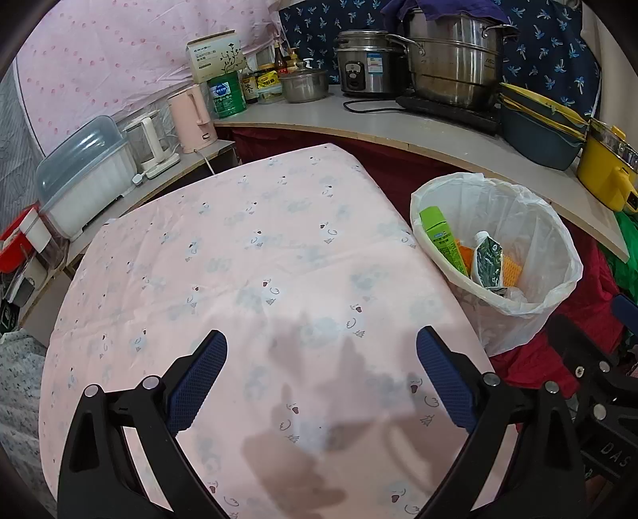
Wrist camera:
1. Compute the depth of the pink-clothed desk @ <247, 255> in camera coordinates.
About 29.7 cm
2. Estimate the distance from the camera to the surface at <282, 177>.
About 42.0 cm
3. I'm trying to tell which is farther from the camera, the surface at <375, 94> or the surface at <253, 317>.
The surface at <375, 94>
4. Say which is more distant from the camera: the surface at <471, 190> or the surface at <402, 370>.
The surface at <471, 190>
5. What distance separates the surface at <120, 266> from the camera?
About 33.4 cm
